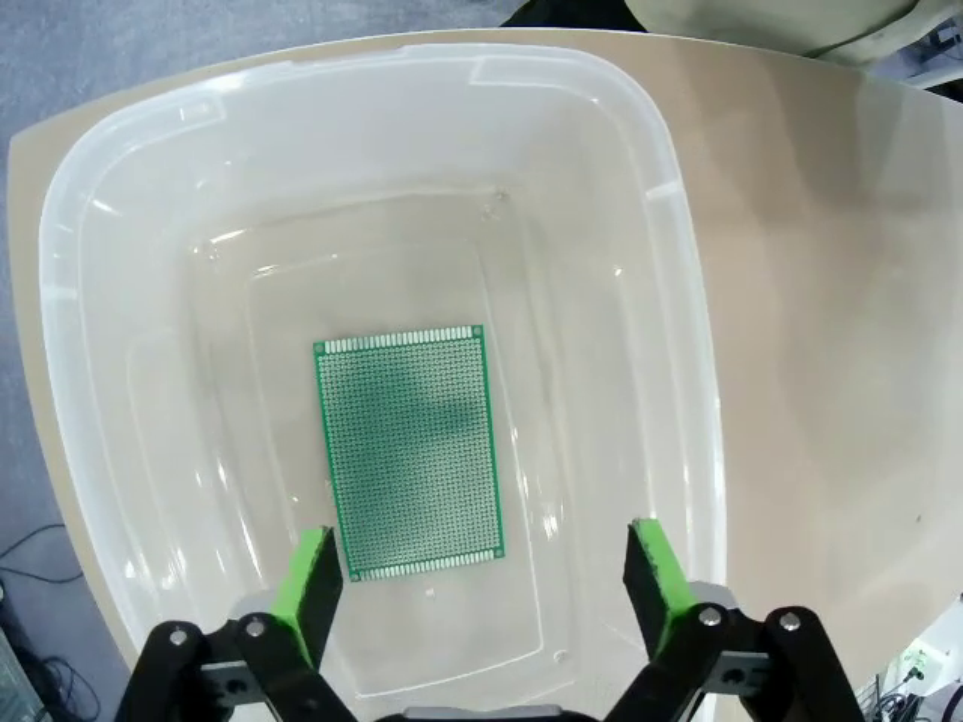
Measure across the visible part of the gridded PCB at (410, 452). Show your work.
Actual span ≈ 7.8 cm
Opposite edges: (330, 462), (493, 443)
Apparent span = sqrt((493 - 330)^2 + (462 - 443)^2) = 164 px
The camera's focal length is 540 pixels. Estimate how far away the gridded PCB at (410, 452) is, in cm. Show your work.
Depth = focal length * actual span / apparent span = 540 * 7.8 / 164 = 25.7 cm
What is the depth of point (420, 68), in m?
0.15
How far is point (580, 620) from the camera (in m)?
0.29
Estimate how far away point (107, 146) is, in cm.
12.5
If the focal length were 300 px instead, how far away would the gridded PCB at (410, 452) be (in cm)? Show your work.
Depth = focal length * actual span / apparent span = 300 * 7.8 / 164 = 14.3 cm
